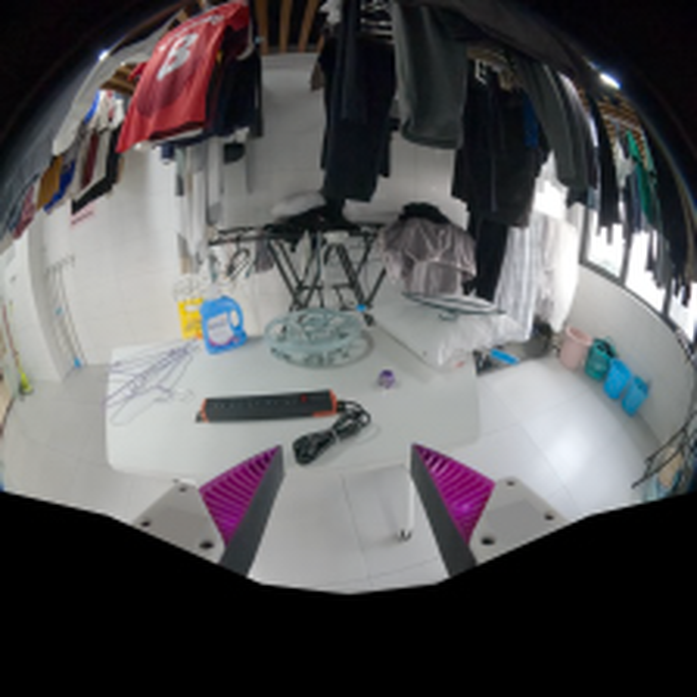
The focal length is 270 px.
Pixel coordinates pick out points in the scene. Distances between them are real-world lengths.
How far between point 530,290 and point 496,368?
0.788 metres

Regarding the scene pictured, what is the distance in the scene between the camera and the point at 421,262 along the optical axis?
1390 mm

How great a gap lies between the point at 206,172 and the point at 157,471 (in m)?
1.223

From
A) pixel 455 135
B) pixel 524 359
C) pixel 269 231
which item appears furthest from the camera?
pixel 524 359

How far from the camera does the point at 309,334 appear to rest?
910 millimetres

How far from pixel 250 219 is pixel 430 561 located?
2245mm

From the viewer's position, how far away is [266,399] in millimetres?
612

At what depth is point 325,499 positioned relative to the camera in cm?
121.2

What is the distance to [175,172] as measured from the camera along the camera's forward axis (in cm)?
88.8

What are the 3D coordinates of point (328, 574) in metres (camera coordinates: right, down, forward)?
(-0.088, 0.972, 0.851)

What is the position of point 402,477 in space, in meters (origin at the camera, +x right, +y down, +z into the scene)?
(0.292, 0.703, 1.333)

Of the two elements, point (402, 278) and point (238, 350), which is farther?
point (402, 278)

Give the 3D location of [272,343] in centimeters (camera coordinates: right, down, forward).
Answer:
(-23.2, -1.1, 80.6)

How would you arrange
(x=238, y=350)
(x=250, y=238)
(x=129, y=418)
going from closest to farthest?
(x=129, y=418), (x=238, y=350), (x=250, y=238)

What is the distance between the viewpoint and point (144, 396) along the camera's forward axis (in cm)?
62.8

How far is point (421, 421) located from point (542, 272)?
2.000 meters

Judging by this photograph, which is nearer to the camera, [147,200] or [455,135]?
[455,135]

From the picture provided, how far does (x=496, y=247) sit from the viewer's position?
1.464 meters

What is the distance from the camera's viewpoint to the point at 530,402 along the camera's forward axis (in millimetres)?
1788

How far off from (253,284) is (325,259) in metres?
0.757

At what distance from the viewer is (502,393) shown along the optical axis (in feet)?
6.263

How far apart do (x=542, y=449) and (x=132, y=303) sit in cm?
327.5

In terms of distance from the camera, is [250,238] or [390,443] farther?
[250,238]
